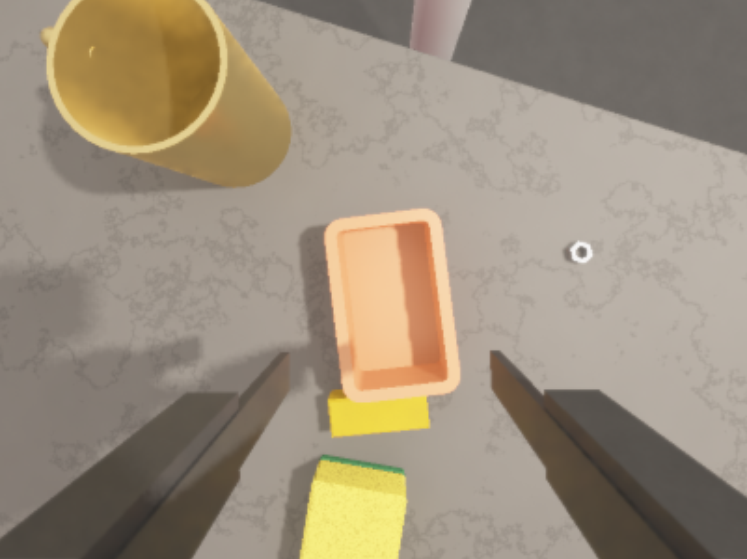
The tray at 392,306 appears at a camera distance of 26 centimeters.
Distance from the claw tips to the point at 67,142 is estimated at 28 centimeters.
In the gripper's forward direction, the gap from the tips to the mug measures 8 centimeters.
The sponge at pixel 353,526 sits 15 centimeters from the gripper's fingertips.
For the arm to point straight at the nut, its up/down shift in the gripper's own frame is 4 centimeters up.
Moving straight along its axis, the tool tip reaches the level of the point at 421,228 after 12 centimeters.
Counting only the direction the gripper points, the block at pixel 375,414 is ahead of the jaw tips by 10 centimeters.
